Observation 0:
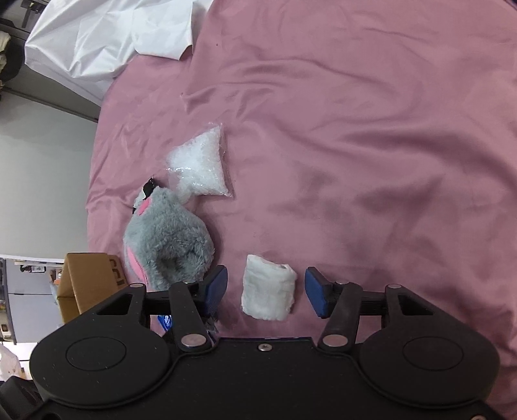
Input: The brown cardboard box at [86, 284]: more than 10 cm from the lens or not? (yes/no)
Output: yes
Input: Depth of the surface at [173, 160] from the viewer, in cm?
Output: About 22.4 cm from the camera.
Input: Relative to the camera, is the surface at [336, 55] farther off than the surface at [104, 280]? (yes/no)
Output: no
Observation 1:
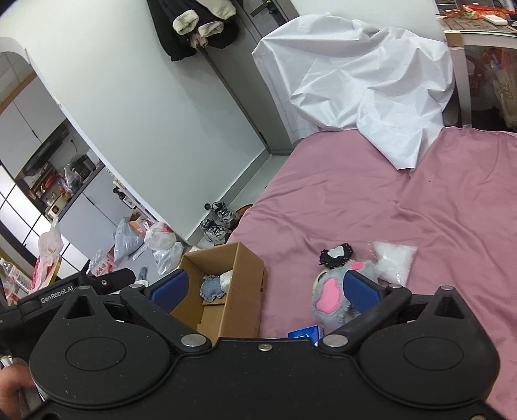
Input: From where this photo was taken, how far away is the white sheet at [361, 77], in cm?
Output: About 62.2 cm.
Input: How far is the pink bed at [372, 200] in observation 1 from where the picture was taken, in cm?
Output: The depth is 42.3 cm.
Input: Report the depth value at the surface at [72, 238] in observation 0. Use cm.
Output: Estimated at 103.1 cm.
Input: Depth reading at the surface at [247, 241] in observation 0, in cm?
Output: 19.9 cm, roughly.
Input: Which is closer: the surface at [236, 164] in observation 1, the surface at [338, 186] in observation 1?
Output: The surface at [338, 186] in observation 1 is in front.
